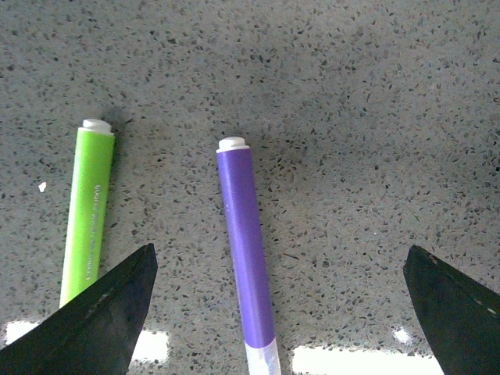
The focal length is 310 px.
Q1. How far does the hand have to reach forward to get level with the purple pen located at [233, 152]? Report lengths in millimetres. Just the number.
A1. 47

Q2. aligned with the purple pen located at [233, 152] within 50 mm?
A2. Yes

